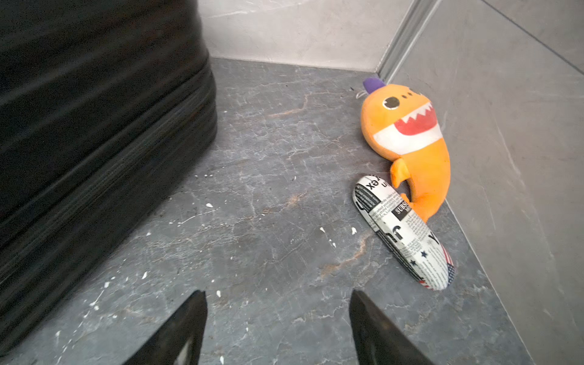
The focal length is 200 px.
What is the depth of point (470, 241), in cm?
35.5
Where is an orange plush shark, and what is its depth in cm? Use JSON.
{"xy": [400, 128], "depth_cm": 31.2}
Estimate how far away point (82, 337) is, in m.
0.196
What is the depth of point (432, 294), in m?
0.270
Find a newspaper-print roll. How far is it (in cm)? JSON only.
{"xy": [396, 223], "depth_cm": 26.9}
